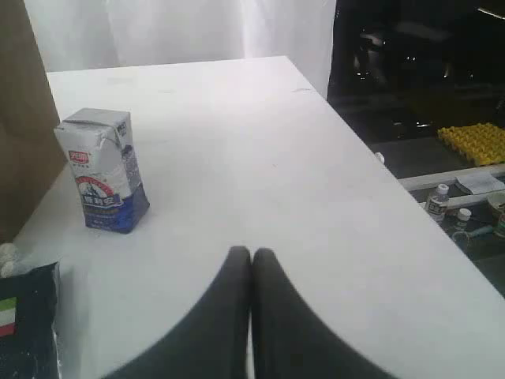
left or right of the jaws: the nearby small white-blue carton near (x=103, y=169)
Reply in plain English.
The nearby small white-blue carton? left.

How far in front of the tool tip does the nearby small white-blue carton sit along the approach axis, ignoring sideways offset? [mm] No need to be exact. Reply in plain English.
About 196 mm along the axis.

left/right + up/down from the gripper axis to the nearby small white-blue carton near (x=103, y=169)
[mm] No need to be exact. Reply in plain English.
Shift 117 mm to the left and 36 mm down.

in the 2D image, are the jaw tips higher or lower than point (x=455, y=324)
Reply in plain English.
In the 2D image, the jaw tips appear higher than point (x=455, y=324).

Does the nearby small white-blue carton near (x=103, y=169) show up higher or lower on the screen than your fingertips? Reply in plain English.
The nearby small white-blue carton near (x=103, y=169) is higher in the image.

